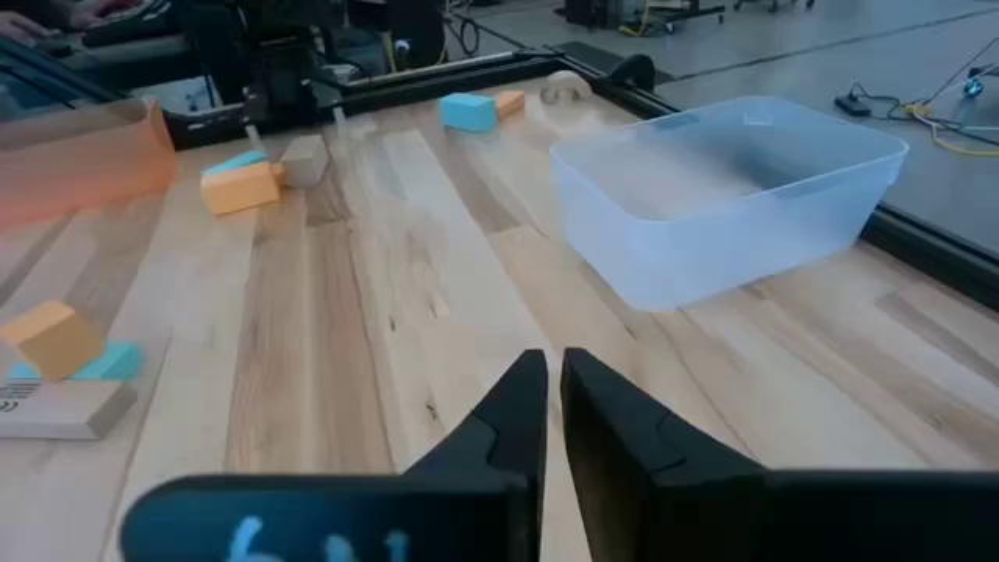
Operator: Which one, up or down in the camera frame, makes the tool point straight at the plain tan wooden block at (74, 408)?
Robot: Down
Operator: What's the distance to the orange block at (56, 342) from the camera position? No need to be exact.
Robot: 27 cm
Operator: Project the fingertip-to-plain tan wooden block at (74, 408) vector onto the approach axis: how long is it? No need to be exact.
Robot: 13 cm
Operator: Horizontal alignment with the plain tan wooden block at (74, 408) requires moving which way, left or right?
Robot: Left
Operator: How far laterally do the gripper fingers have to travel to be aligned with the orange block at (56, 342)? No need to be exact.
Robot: Left by 26 cm
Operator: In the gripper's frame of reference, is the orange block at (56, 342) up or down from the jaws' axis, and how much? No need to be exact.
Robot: Down by 7 cm
